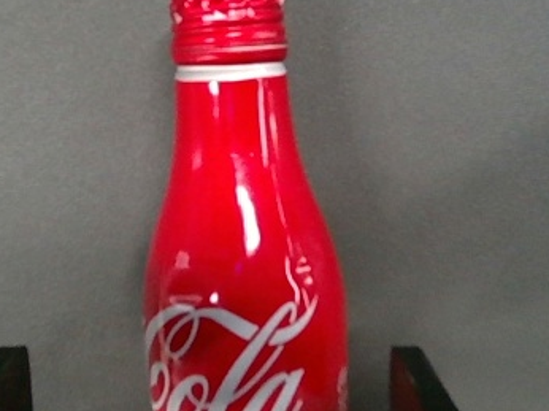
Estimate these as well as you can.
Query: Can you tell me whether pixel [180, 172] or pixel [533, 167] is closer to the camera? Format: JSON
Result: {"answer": "pixel [180, 172]"}
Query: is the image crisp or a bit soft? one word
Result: Soft
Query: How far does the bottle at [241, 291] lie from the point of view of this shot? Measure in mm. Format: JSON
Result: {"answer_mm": 132}
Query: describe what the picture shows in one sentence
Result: A shiny red Coca-Cola bottle with a red cap against a plain grey surface, with dark gripper tips at the lower left and right.
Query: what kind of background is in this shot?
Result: It's a plain grey surface with nothing else on it.
